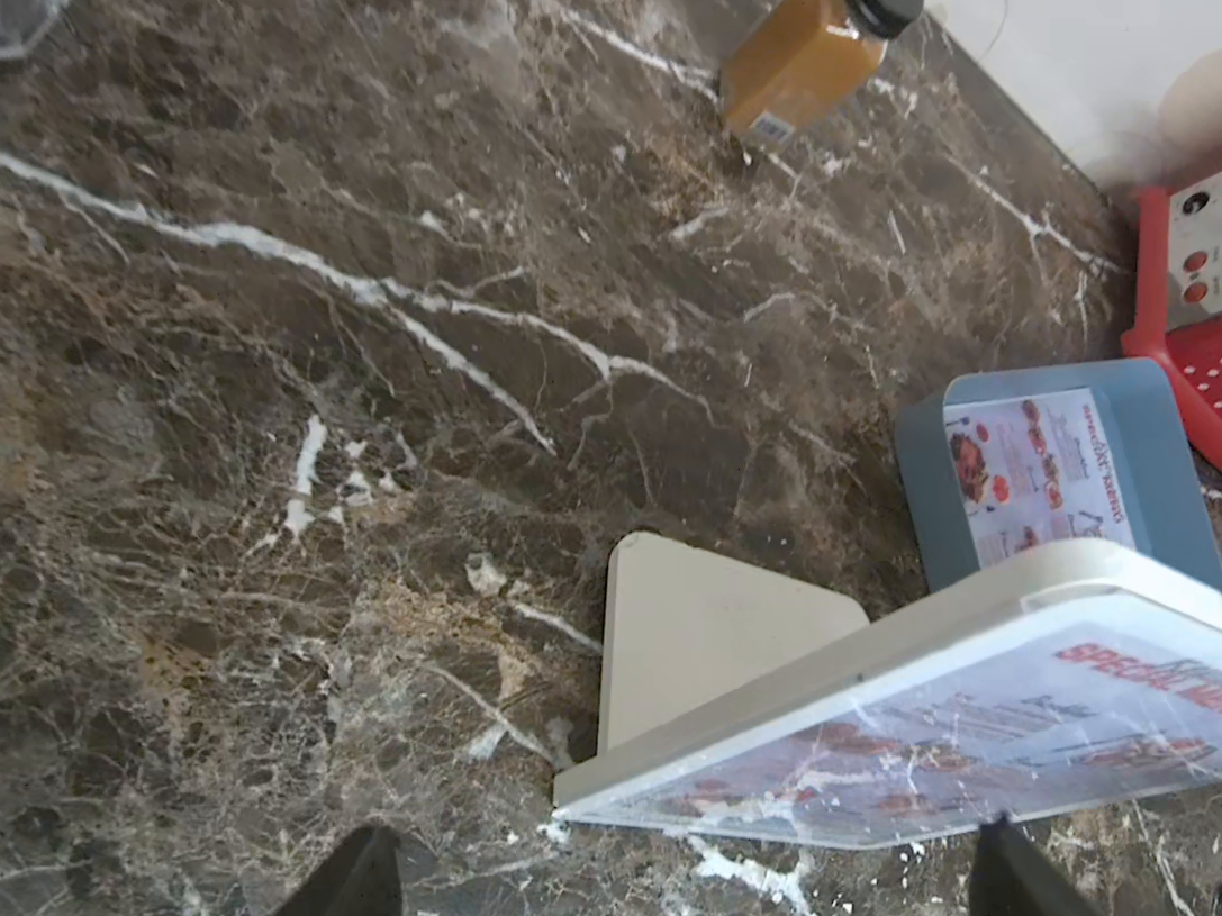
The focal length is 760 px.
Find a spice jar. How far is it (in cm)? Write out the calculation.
Position in the image: (806, 59)
Endpoints: (780, 2), (862, 82)
Apparent size = sqrt((862 - 780)^2 + (82 - 2)^2) = 115 px
True size ≈ 5.3 cm
Depth = focal length * true size / apparent size = 760 * 5.3 / 115 = 35.0 cm
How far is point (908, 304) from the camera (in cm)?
46.6
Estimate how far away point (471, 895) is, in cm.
26.0
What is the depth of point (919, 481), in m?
0.416
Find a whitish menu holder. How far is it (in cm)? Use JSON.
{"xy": [1068, 686], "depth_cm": 17.4}
